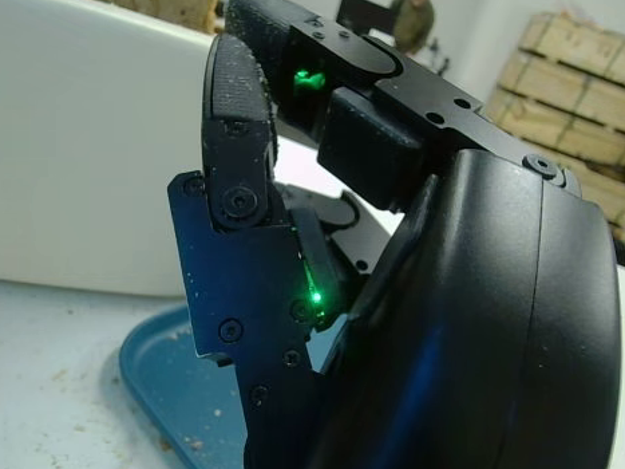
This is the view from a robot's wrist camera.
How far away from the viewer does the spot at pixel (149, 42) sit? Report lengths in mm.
185 millimetres

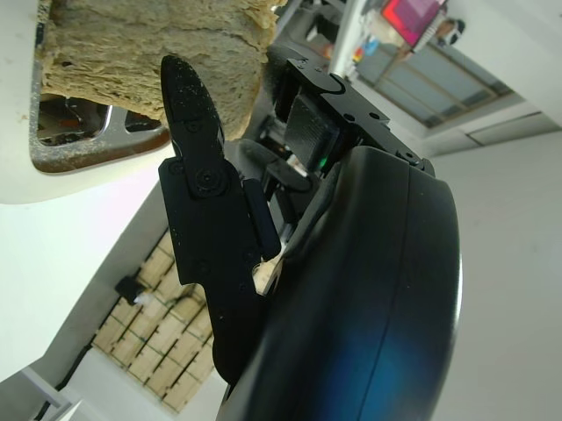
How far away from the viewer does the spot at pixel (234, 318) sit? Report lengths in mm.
69 millimetres

